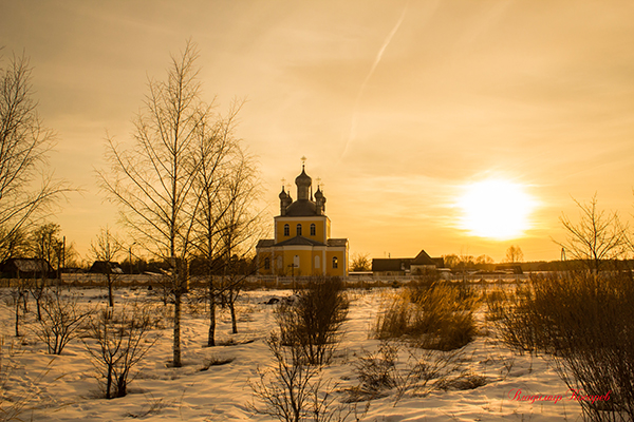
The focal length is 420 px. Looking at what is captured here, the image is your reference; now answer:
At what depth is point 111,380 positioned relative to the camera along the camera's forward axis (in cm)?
637

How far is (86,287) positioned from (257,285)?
12.8 m

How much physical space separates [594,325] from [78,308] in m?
16.0

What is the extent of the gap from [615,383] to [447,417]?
1555 millimetres

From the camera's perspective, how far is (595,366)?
357 centimetres

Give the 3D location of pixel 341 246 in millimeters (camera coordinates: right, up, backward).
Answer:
(3027, -4315, -50906)

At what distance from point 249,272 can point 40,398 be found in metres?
5.67

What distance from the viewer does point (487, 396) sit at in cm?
503

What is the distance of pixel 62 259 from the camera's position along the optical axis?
28.0 meters

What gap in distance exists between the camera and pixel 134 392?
261 inches

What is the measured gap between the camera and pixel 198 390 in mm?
6543

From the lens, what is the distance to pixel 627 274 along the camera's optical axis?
22.6ft

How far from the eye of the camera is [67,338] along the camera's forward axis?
8969mm

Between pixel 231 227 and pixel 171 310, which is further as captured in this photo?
pixel 171 310

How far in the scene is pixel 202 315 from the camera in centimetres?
1619

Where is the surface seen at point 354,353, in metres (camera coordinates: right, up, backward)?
(0.75, -2.85, -8.31)

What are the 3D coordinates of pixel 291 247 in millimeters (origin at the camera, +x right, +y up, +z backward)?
(-2900, -4084, -46781)

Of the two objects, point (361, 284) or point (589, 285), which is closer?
point (589, 285)

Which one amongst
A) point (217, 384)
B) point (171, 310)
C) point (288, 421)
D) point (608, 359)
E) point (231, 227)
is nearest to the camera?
point (608, 359)

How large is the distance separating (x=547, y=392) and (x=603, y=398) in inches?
55.6

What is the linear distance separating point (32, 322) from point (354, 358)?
33.9ft

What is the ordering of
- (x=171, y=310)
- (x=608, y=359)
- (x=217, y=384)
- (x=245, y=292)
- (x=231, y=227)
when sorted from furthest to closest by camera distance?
(x=245, y=292), (x=171, y=310), (x=231, y=227), (x=217, y=384), (x=608, y=359)

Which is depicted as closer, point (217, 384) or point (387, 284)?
point (217, 384)
